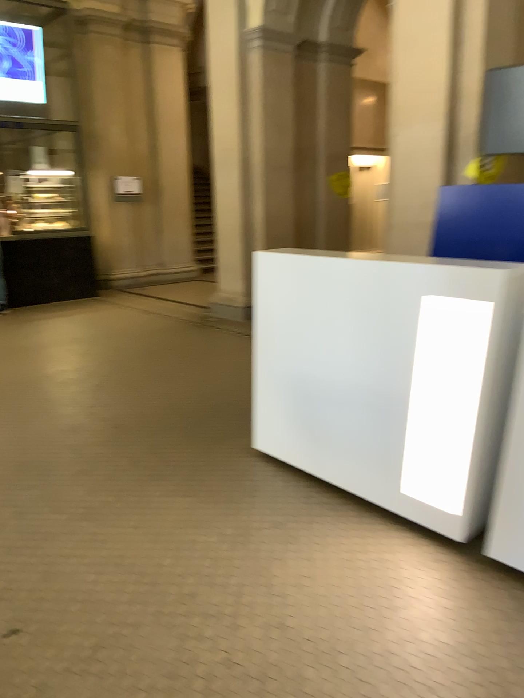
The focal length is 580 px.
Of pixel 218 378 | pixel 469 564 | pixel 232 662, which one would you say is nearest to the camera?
pixel 232 662

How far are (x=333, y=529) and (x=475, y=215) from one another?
2263 mm

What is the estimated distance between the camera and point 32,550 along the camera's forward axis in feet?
8.02

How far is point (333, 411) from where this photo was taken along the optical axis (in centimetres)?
278

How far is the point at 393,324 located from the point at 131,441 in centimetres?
187

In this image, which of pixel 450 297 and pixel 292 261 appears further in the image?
pixel 292 261

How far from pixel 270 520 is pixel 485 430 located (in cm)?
103

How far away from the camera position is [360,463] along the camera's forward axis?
273 cm

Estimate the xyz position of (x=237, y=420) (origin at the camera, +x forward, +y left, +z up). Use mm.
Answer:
(3838, 169, -482)

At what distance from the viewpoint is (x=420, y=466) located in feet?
8.13

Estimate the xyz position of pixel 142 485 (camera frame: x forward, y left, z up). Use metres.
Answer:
(2.98, 0.62, -0.71)

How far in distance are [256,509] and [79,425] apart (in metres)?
1.60

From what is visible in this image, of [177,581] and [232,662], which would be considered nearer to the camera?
[232,662]

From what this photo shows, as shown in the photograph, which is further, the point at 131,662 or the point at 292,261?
the point at 292,261

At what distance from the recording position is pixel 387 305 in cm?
239

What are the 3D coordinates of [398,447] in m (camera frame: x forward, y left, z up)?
(2.52, -0.59, -0.43)

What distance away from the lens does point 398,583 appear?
7.18 ft

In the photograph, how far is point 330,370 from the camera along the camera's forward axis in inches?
107

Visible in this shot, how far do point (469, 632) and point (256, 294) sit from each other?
1756mm

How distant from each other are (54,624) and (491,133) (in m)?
3.71

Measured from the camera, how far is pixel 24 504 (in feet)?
9.25

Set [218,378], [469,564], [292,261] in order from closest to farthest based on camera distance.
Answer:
[469,564], [292,261], [218,378]

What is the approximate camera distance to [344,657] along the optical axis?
6.08 ft
